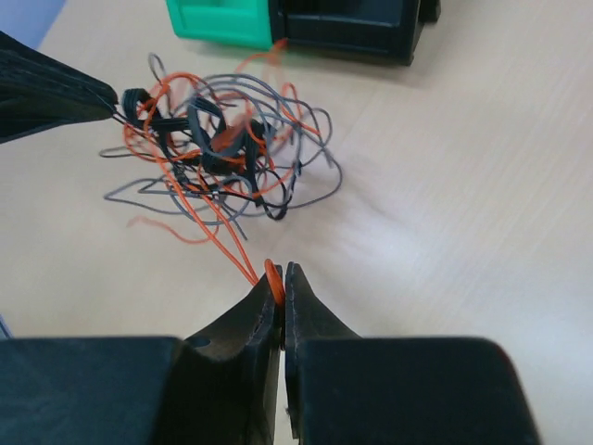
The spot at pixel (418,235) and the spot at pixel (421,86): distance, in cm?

11.8

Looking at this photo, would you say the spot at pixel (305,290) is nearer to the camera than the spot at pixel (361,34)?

yes

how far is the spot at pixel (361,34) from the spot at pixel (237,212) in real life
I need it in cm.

17.2

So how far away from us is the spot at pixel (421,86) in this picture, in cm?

28.3

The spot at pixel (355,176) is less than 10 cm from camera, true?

no

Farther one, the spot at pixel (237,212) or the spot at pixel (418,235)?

spot at pixel (237,212)

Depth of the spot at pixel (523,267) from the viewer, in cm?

22.9

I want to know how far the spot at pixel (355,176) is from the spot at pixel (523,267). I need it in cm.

13.0

